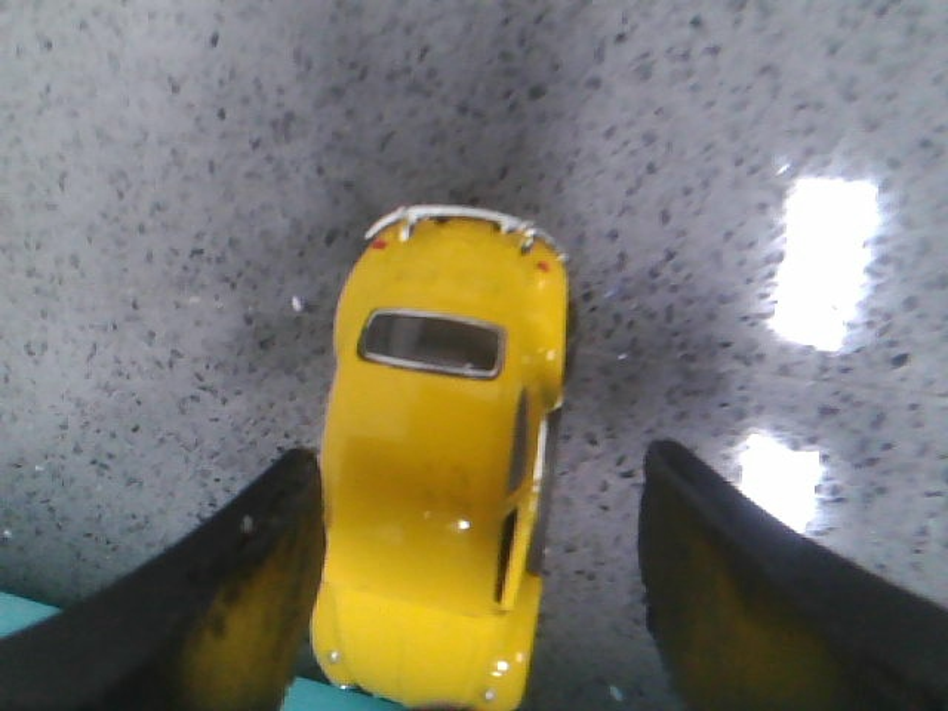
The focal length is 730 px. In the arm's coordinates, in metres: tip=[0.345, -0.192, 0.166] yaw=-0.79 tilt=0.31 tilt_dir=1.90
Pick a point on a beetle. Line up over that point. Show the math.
Beetle: at (445, 459)
Spot straight below the gripper: (476, 526)
Error right in the picture ≈ -0.006 m
Error up in the picture ≈ 0.011 m
Picture right, in the arm's axes = (cos(yaw), sin(yaw)) = (cos(-0.79), sin(-0.79)) = (0.704, -0.710)
Picture up, in the arm's axes = (-sin(yaw), cos(yaw)) = (0.710, 0.704)
Move = error right × picture right + error up × picture up = -0.006 × (0.704, -0.710) + 0.011 × (0.710, 0.704) = (0.004, 0.012) m
New position = tip + move = (0.345, -0.192) + (0.004, 0.012) = (0.349, -0.180) m
Distance to move = √(0.004² + 0.012²) = 0.013 m
Lined up already (within 0.02 m)? 0.013 < 0.02, so yes
